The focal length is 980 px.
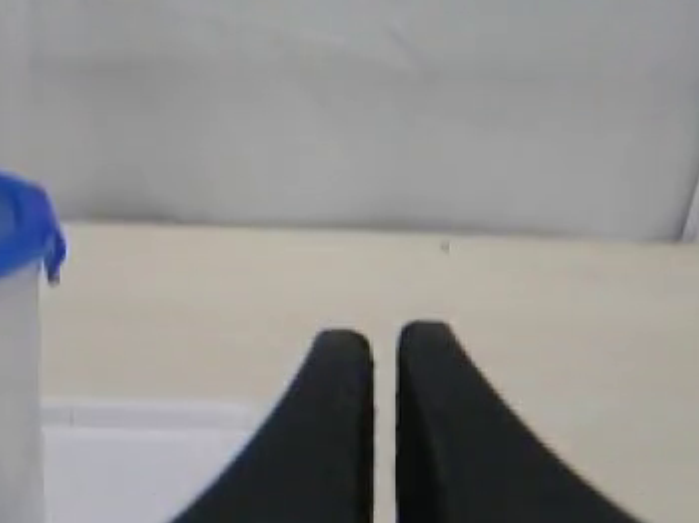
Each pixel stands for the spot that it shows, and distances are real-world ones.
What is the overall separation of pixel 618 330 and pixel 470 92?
0.635 ft

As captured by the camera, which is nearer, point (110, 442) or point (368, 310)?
point (110, 442)

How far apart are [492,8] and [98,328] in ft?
1.084

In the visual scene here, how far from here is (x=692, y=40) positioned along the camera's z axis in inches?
26.28

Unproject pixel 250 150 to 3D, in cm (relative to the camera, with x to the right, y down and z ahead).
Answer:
(-7.1, -7.9, 69.8)

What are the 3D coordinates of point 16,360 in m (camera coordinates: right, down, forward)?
(-0.096, 0.028, 0.289)

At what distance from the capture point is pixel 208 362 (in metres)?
0.550

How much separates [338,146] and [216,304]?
6.19 inches

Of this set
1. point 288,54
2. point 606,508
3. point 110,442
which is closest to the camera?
point 606,508

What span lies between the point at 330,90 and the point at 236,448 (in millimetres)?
288

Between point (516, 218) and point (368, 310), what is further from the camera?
point (516, 218)

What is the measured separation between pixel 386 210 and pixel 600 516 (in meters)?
0.648

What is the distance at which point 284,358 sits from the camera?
55.8 cm

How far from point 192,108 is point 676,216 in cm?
36.0

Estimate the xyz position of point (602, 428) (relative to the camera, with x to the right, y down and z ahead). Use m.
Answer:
(0.128, 0.084, 0.512)

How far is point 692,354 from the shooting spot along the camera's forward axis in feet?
1.907

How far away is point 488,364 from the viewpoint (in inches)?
22.06

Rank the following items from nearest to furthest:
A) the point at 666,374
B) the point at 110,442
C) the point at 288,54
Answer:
the point at 110,442 < the point at 666,374 < the point at 288,54

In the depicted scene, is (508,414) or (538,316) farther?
(538,316)

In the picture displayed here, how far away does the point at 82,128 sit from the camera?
69.0 cm

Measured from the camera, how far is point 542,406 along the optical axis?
0.526m

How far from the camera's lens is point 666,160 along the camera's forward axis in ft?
2.318

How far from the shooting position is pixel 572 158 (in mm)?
705
